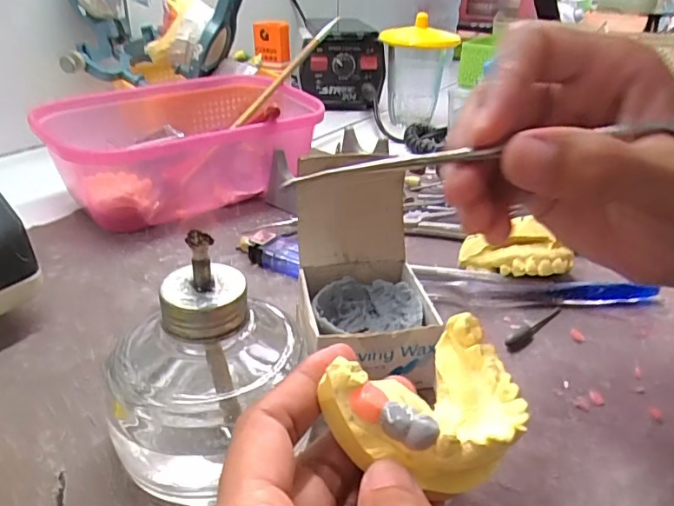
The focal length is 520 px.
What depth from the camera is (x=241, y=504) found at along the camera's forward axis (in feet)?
0.382

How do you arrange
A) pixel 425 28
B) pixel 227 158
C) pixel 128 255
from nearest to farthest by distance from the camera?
pixel 128 255, pixel 227 158, pixel 425 28

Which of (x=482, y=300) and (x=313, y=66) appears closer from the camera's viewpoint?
(x=482, y=300)

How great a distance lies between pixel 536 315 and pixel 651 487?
107 millimetres

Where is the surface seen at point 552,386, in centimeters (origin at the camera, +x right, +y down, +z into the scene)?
(9.8, 6.1, 23.8)

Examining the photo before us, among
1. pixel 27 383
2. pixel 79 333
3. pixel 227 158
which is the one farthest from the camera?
pixel 227 158

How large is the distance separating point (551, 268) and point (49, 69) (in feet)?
1.421

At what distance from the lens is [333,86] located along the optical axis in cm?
63.1

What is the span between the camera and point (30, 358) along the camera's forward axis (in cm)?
23.9

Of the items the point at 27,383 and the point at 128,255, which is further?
the point at 128,255

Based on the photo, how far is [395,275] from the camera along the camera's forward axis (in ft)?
0.857

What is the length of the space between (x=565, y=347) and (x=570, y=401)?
40 millimetres

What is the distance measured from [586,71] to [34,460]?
9.56 inches

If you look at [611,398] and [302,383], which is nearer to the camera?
[302,383]

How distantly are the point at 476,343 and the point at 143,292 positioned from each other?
0.621ft

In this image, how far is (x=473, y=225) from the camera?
179 millimetres

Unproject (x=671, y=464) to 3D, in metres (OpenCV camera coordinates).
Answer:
(0.129, 0.081, 0.202)

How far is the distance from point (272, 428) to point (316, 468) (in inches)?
1.08

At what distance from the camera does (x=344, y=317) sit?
0.256 m

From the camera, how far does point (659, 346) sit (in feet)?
0.864

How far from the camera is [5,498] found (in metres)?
0.177

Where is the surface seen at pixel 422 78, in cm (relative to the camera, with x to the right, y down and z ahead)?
(9.4, -19.2, 57.9)

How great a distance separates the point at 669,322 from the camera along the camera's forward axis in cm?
28.6
